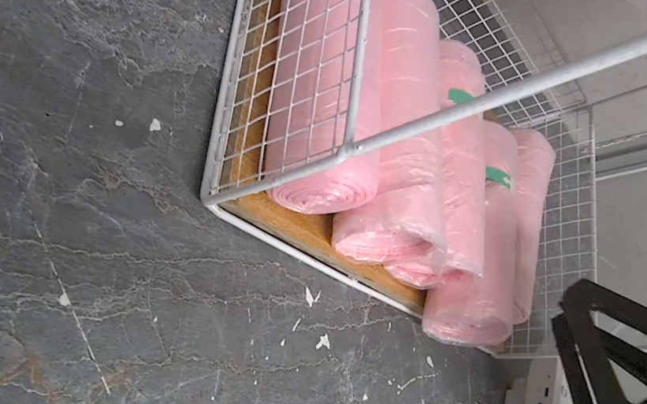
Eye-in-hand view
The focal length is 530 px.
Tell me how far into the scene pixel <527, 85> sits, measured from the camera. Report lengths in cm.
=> It's roughly 14.6 cm from the lens.
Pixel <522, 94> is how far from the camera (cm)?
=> Maybe 14.7 cm.
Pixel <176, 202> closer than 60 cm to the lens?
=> Yes.
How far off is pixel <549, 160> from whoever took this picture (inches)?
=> 16.6 in.
